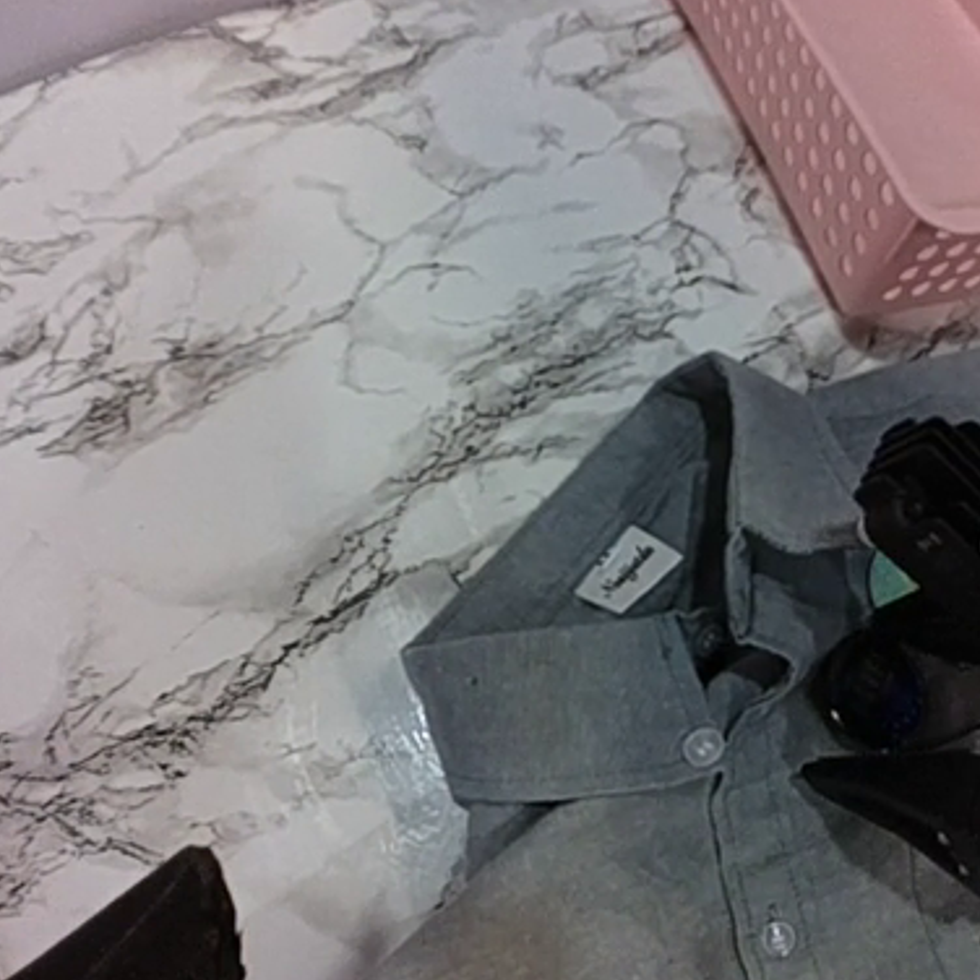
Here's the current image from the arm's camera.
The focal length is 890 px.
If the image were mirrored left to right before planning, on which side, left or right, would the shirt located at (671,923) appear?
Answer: left
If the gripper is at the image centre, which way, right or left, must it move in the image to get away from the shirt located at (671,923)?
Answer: left
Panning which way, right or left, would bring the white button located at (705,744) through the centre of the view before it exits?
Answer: right
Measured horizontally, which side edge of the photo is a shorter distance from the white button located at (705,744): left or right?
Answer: right
